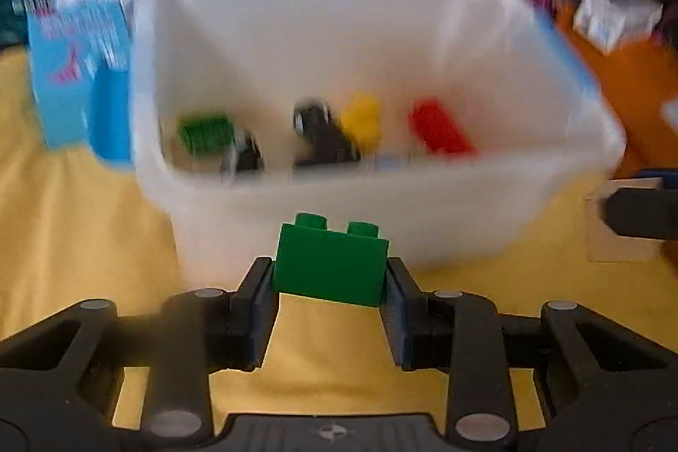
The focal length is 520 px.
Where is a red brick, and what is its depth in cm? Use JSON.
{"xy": [441, 125], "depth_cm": 42.2}
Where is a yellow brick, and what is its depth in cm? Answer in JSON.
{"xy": [361, 117], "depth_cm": 41.0}
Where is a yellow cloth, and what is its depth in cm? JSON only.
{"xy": [1, 216], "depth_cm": 29.5}
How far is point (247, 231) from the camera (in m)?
0.248
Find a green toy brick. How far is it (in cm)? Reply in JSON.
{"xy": [330, 263], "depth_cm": 13.4}
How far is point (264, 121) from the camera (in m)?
0.405
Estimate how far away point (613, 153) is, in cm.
26.7
